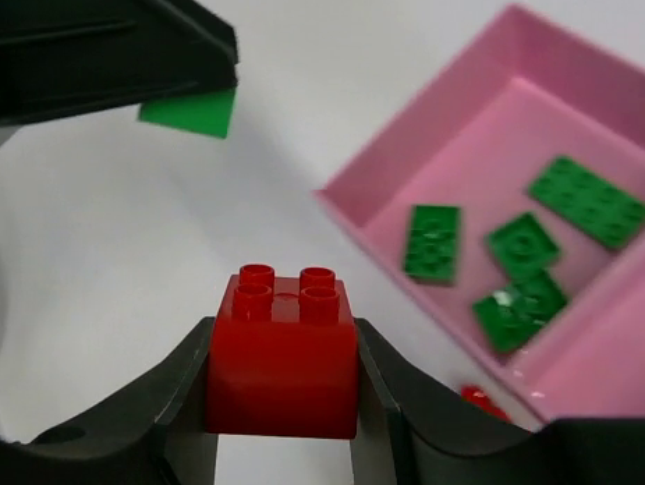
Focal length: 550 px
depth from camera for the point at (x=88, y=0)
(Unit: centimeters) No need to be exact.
About 16 cm.
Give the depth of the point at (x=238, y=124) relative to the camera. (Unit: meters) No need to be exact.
0.47 m from the camera.
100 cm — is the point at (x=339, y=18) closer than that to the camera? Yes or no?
Yes
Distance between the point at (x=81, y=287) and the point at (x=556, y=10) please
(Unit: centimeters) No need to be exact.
roughly 44 cm
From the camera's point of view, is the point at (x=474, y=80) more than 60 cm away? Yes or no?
No
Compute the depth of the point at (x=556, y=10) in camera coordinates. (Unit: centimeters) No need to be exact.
I'd say 40 cm.
